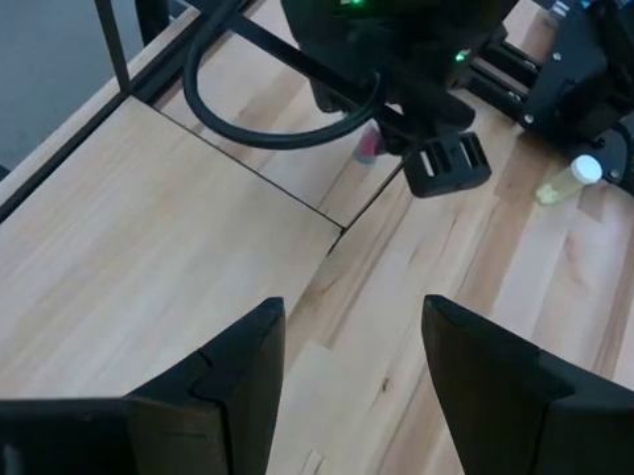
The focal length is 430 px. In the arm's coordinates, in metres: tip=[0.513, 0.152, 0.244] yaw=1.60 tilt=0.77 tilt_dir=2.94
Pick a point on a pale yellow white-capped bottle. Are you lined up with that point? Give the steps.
Pale yellow white-capped bottle: at (581, 173)
Going straight down, the gripper lands at: (260, 383)
Error right in the image ~ 0.273 m
Error up in the image ~ 0.179 m
Image right, in the arm's axes = (cos(yaw), sin(yaw)) = (cos(1.60), sin(1.60)) = (-0.029, 1.000)
Image up, in the arm's axes = (-sin(yaw), cos(yaw)) = (-1.000, -0.029)
Move = error right * image right + error up * image up = 0.273 * (-0.029, 1.000) + 0.179 * (-1.000, -0.029) = (-0.187, 0.268) m
Target = tip + move = (0.513, 0.152) + (-0.187, 0.268) = (0.326, 0.420) m
Distance to move = sqrt((-0.187)**2 + 0.268**2) = 0.327 m
Lined up (within 0.02 m)? 0.327 >= 0.02, so no
